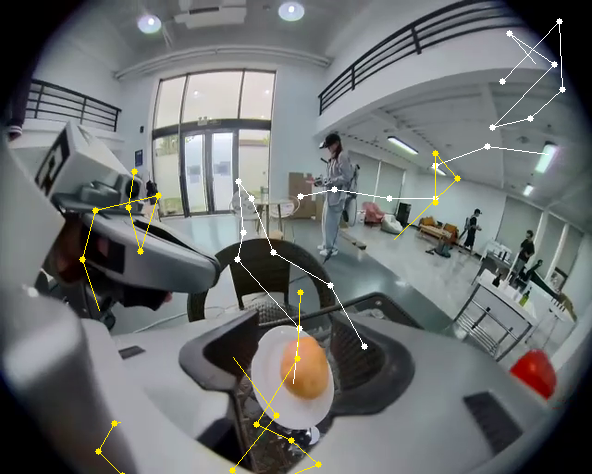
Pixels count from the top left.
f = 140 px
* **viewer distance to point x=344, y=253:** 2.1 metres
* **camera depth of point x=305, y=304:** 1.1 metres
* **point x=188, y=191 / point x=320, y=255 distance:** 3.9 metres
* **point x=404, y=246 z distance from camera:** 3.1 metres
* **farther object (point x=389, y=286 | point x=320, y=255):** point x=320, y=255
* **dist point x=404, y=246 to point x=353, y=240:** 1.6 metres
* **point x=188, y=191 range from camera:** 3.3 metres
